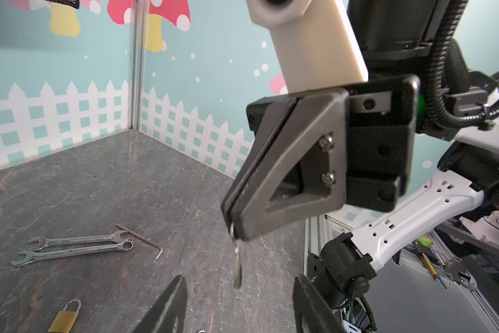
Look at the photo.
- If some code reports x(the hex key near [140, 237]) > x(the brass padlock near [63, 320]) for this photo, which way across the image, left or right, does its x-axis run?
- Right.
- If a finger tracing straight across the picture must touch the brass padlock near [63, 320] before the hex key near [140, 237], does it start from the right or left?
- Left.
